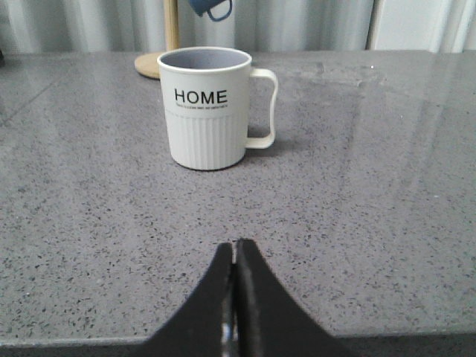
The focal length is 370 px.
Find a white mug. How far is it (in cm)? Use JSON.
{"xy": [204, 79], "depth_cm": 29.7}
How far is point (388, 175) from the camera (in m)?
0.343
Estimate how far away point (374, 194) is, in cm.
31.7
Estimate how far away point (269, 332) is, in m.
0.067
